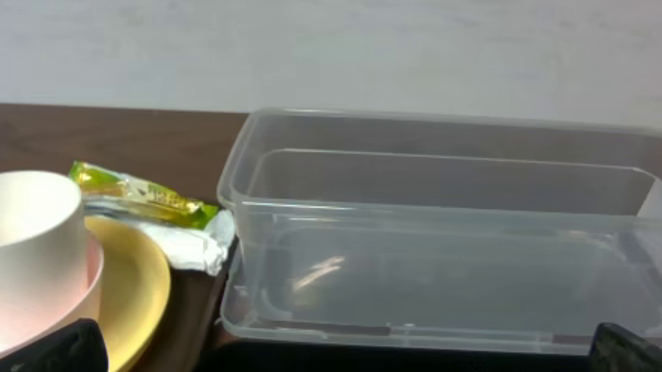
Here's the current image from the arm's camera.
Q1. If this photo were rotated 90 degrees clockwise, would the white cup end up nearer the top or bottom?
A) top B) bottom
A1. A

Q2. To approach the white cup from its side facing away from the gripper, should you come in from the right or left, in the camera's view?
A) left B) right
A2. A

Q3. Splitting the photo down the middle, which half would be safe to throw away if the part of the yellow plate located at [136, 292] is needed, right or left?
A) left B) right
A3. B

